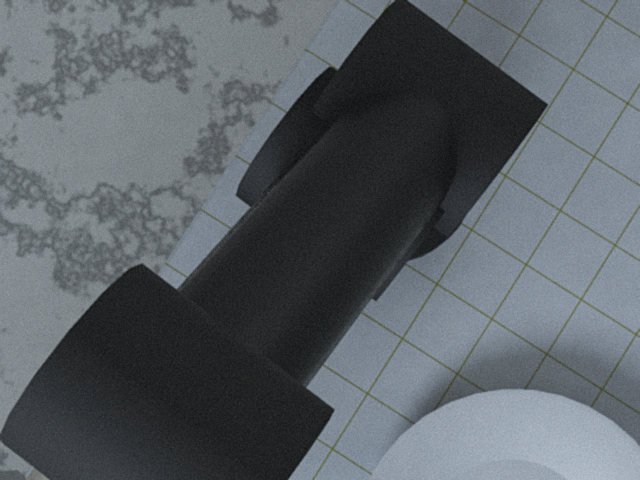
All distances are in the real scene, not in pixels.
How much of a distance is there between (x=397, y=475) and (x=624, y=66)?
0.218 meters

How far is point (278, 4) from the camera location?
1.282 metres

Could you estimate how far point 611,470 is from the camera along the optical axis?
587 millimetres

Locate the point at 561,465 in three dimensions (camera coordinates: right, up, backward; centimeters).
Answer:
(10.9, -10.2, -59.4)

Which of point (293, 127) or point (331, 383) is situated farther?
point (331, 383)

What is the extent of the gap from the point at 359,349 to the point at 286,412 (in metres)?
0.313

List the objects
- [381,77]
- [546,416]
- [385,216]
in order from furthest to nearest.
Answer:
[546,416], [381,77], [385,216]

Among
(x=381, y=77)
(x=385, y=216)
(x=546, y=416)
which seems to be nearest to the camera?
(x=385, y=216)

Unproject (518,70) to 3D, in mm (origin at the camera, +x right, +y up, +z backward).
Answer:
(93, 79, -614)

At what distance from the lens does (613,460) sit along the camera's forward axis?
1.920 ft

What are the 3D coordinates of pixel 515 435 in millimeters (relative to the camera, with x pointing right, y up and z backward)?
(88, -88, -591)

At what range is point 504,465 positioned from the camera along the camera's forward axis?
59.6cm

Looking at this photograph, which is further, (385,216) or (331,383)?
(331,383)

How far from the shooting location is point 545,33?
0.616m

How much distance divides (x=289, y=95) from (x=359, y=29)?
0.149 feet

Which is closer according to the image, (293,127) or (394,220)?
(394,220)

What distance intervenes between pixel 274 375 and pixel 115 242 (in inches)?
38.61

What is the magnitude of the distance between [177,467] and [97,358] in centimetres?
2.9

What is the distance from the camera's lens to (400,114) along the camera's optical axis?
1.253 feet

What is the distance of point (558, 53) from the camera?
0.615 metres

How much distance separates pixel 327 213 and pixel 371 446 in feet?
0.908

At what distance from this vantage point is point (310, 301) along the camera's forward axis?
0.325 meters

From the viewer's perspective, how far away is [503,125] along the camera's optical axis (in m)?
0.393
